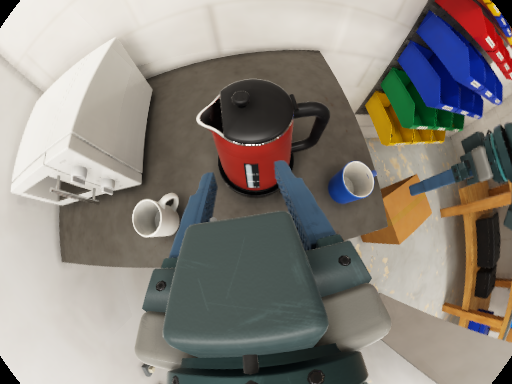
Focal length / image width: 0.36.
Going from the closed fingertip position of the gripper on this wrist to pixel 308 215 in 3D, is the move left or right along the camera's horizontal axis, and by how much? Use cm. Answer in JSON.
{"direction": "right", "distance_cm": 3.8}

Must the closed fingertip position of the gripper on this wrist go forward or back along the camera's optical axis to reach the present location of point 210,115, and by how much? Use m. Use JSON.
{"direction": "forward", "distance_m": 0.091}

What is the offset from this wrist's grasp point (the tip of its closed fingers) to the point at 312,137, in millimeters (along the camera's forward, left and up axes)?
(175, -123, 93)

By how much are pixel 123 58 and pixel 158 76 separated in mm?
238

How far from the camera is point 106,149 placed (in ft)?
0.95

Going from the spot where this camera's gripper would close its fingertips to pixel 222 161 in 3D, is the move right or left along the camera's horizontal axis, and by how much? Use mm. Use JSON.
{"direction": "left", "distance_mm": 53}

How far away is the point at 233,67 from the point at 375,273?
166.4 cm

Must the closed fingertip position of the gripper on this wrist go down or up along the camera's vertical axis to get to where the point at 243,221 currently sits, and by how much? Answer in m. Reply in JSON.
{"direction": "down", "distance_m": 0.024}

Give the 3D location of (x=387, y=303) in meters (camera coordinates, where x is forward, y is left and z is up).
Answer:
(0.925, -0.969, -0.822)

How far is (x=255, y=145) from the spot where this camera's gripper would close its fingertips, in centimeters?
7.5

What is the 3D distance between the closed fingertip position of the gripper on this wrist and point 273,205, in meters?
0.27

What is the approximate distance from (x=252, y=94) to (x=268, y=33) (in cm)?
47.1

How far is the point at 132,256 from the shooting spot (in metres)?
0.40

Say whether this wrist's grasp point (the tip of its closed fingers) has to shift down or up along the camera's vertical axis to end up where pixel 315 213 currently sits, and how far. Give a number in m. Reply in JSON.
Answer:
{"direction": "down", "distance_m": 0.028}

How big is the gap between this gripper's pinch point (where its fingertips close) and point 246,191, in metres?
0.25

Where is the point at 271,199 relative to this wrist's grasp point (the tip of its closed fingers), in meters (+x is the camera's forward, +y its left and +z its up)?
(0.259, -0.046, -0.034)

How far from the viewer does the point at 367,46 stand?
49.1 centimetres

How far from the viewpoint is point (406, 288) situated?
112.3 cm

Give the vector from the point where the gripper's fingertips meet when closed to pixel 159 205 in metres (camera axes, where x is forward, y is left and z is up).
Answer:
(0.173, 0.188, -0.044)

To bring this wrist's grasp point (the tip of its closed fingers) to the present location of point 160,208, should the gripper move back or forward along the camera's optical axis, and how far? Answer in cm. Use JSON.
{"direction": "forward", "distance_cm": 16.8}
